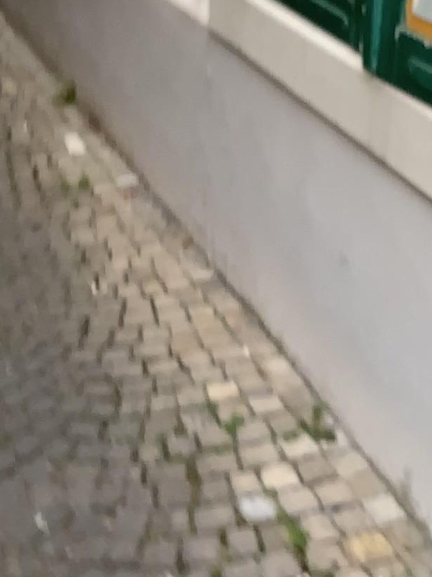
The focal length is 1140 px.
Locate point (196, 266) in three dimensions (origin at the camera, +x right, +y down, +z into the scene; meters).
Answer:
(-0.06, -0.06, 3.31)

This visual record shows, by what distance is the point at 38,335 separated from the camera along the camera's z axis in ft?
9.87

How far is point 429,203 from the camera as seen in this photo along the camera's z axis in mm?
2000

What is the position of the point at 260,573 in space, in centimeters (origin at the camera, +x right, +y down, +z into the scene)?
(8, 53, 217)

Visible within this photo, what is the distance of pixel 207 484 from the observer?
2416 mm

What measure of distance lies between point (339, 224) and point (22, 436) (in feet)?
2.85

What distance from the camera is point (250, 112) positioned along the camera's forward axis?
283 cm

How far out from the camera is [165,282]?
10.6 ft

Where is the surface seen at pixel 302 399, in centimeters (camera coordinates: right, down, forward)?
(20, 25, 265)

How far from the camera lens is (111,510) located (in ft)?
7.76

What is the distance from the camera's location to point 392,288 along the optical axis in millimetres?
2197

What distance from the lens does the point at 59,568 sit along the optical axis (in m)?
2.22

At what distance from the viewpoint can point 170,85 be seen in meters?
3.44
